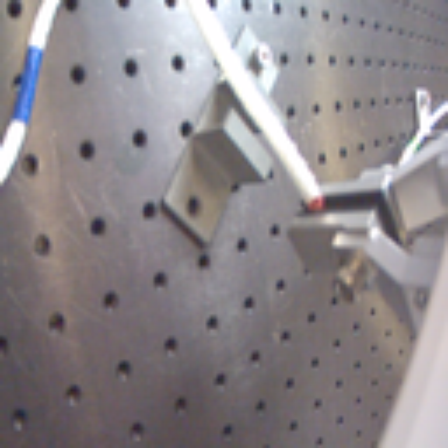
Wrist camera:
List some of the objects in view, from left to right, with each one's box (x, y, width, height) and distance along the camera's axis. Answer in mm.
white rod: [0, 0, 60, 186], 120 mm
metal angle bracket: [164, 28, 116, 217], 163 mm
white rod: [399, 102, 49, 62], 336 mm

